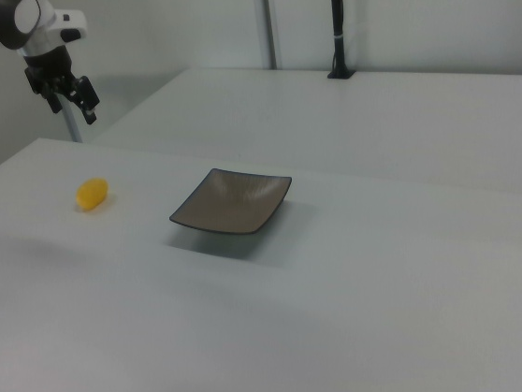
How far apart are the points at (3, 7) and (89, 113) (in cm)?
28.7
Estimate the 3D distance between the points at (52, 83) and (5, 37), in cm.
21.8
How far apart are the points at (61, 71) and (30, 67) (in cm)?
5.4
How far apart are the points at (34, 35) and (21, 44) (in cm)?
7.7
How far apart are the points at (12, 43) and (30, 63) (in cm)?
14.1
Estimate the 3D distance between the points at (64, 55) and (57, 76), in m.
0.038
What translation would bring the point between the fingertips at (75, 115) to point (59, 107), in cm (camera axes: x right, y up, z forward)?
-3.7, 1.9, 1.7
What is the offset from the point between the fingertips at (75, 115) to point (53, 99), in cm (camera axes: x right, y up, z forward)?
-4.3, 3.1, -0.1
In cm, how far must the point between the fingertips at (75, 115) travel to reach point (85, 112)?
5.7
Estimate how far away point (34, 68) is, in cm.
100.9
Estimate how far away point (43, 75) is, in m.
1.014
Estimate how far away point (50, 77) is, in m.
1.018
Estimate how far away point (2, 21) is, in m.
0.834
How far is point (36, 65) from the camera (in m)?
0.998
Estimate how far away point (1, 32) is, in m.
0.840
